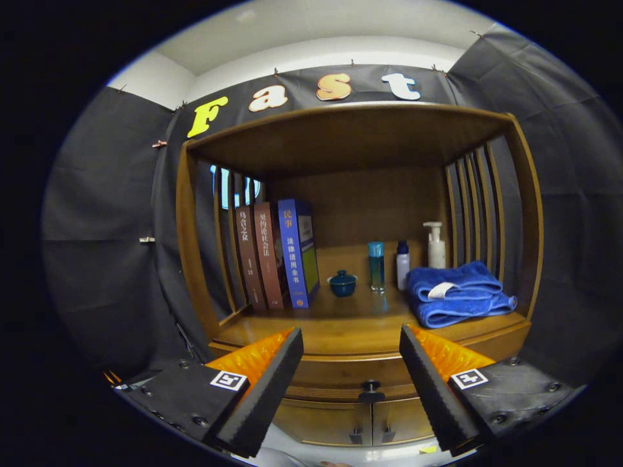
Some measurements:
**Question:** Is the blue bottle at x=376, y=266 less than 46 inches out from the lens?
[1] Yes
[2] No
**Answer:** 1

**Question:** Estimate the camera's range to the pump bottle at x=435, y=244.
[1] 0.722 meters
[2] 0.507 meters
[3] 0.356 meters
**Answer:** 2

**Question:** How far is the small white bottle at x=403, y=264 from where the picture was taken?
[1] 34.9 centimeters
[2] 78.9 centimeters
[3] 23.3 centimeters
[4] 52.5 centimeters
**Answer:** 4

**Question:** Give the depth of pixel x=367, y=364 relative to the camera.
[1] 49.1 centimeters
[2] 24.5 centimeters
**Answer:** 2

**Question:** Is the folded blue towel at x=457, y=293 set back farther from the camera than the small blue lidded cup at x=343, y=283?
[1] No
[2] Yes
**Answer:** 1

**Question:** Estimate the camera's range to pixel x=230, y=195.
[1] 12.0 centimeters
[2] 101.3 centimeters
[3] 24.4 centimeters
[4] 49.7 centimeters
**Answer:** 4

